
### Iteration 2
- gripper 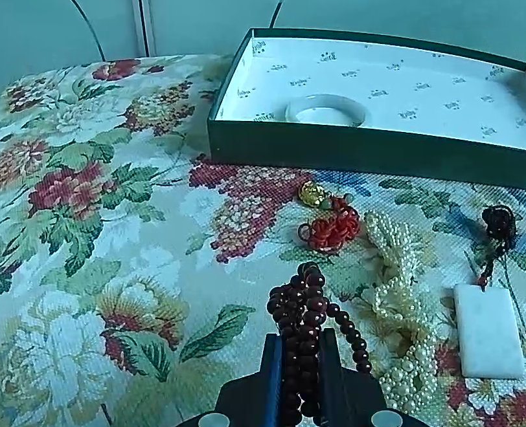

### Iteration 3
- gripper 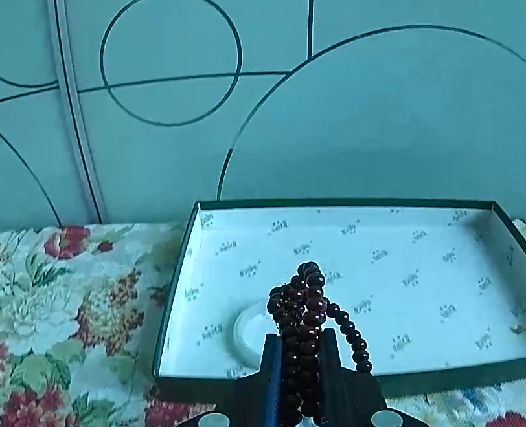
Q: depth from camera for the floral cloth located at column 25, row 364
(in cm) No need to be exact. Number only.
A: 28
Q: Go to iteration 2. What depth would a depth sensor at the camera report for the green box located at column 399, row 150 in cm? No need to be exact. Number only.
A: 25
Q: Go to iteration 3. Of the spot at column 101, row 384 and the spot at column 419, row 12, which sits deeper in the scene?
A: spot at column 419, row 12
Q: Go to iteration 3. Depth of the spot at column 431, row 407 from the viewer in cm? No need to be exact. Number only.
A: 24
